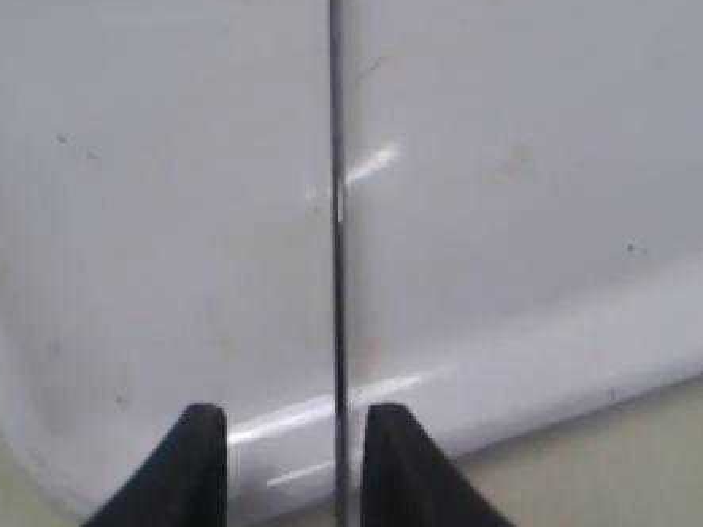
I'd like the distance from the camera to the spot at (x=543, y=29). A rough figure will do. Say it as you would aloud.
Fifteen centimetres.
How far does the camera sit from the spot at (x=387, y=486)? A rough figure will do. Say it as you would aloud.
Ten centimetres.
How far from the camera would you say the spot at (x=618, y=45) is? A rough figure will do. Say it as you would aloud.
Fifteen centimetres.
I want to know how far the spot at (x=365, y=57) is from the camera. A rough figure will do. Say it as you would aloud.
Fourteen centimetres.
